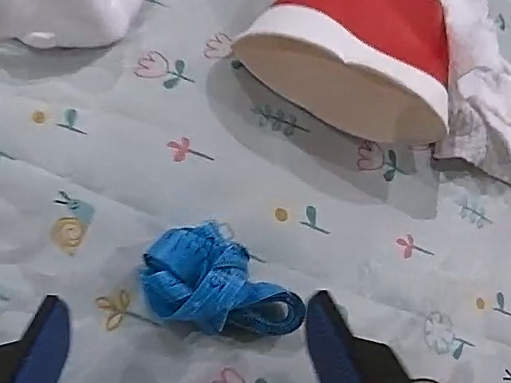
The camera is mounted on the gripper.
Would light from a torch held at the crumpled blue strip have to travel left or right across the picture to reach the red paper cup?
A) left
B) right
B) right
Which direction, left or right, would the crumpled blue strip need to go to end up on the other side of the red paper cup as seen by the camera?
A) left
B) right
B) right
